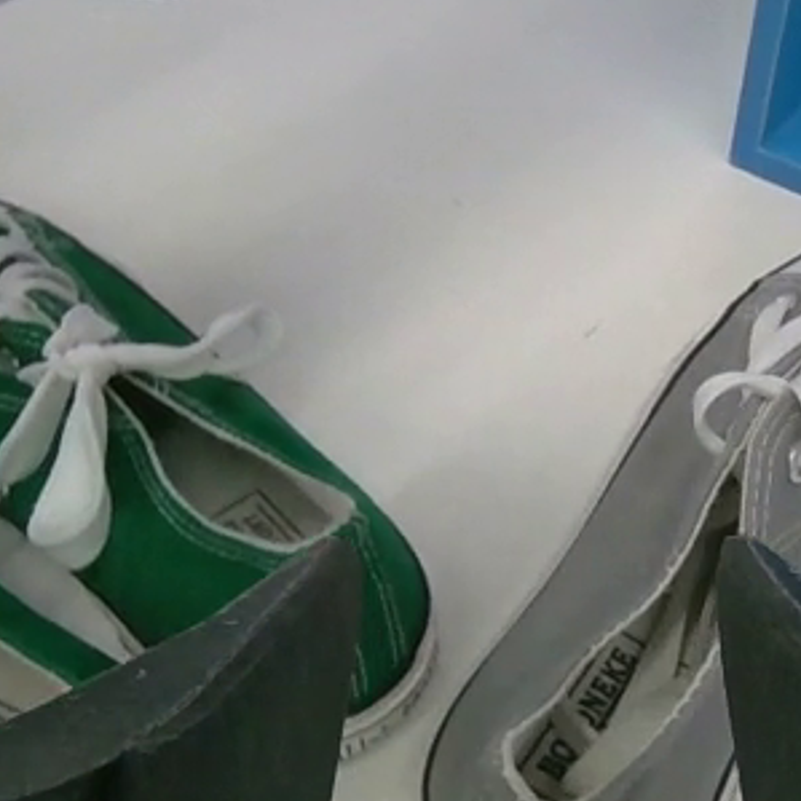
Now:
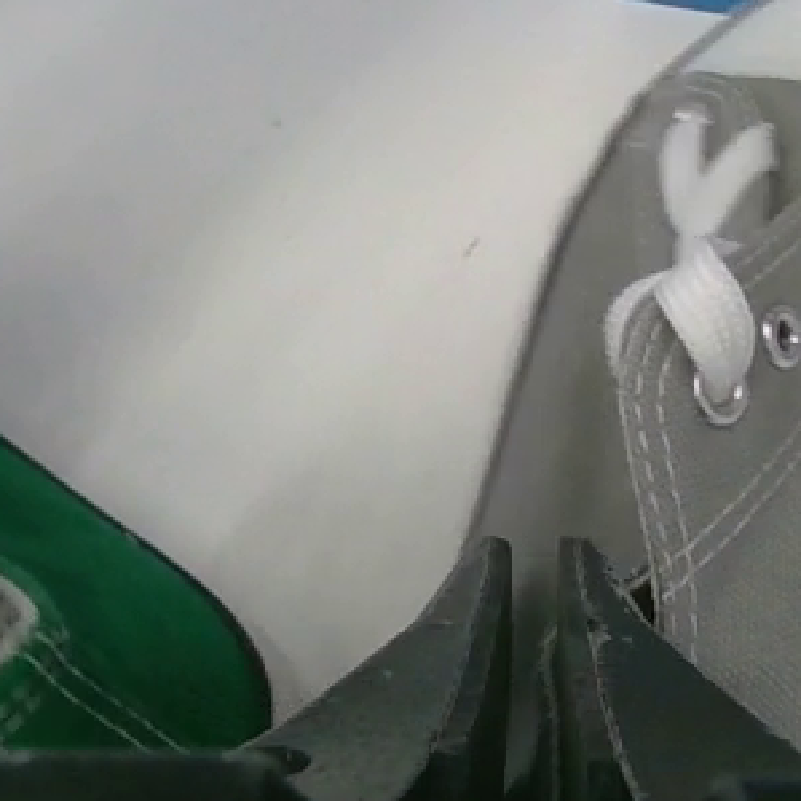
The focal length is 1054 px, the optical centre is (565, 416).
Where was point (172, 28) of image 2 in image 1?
[382, 106]
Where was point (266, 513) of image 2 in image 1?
[418, 487]
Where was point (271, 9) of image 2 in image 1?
[461, 109]
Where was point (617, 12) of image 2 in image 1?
[727, 176]
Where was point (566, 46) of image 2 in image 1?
[684, 193]
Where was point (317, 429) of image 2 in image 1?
[461, 437]
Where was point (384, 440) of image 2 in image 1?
[509, 455]
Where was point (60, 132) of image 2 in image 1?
[287, 170]
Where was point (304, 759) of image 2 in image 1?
on the gripper
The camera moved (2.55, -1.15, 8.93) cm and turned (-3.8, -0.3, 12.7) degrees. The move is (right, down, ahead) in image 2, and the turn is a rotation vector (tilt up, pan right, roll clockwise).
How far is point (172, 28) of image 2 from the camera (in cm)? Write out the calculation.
Match in image 1: (382, 106)
Lens distortion: small
Corrected for the turn = (382, 106) rotated by (3.8, 0.3, -12.7) degrees = (311, 78)
Shift in x = 311 − 172 = 139 px
Pixels from centre = 311 − 565 = -254 px
Depth = (focal length × move right − pixels from centre × move ahead) / shift = (1054 × 2.55 − (-254) × 8.93) / 139 = (2687.7 − (-2268.22)) / 139 = 4955.92 / 139 = 35.7 cm
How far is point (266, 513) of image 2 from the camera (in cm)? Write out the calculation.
Match in image 1: (418, 487)
Lens distortion: small
Corrected for the turn = (418, 487) rotated by (3.8, 0.3, -12.7) degrees = (435, 447)
Shift in x = 435 − 266 = 169 px
Pixels from centre = 435 − 565 = -130 px
Depth = (focal length × move right − pixels from centre × move ahead) / shift = (1054 × 2.55 − (-130) × 8.93) / 169 = (2687.7 − (-1160.9)) / 169 = 3848.6 / 169 = 22.8 cm
